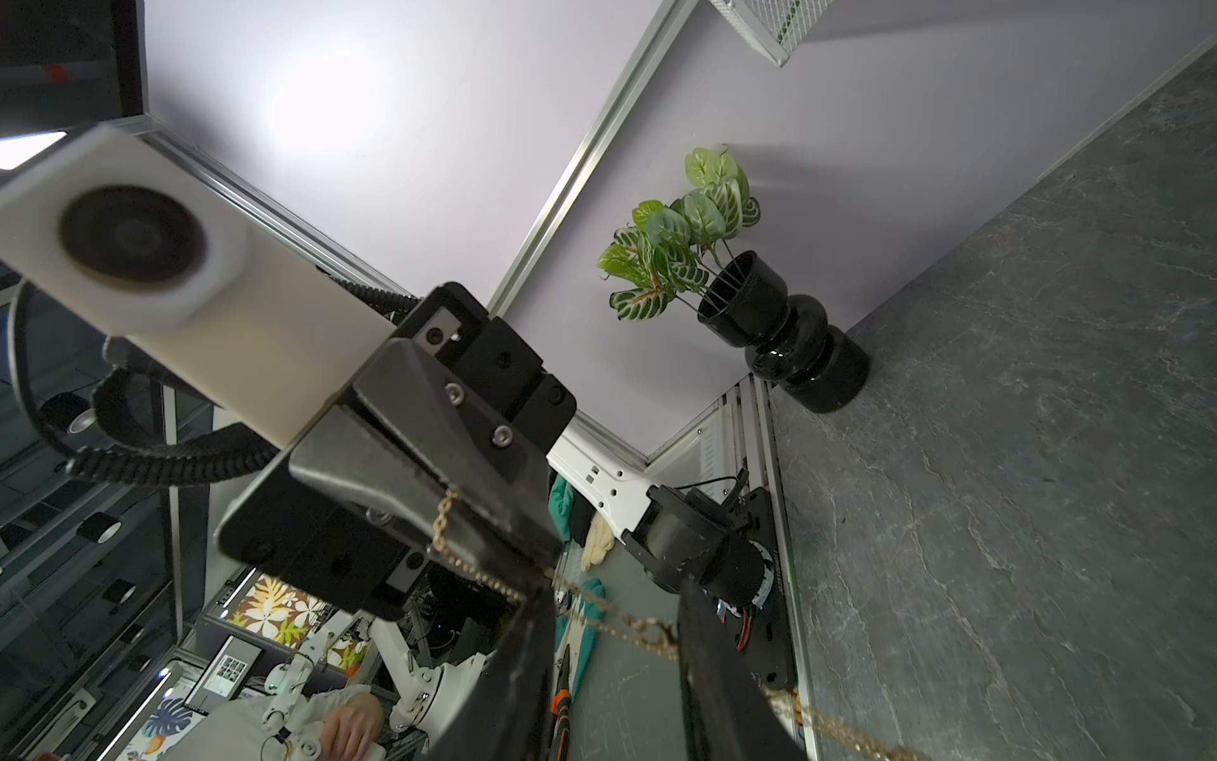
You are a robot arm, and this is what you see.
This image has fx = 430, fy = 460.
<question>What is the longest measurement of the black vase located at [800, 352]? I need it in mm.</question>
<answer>194 millimeters.</answer>
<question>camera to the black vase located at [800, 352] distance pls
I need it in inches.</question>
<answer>17.9 inches.</answer>
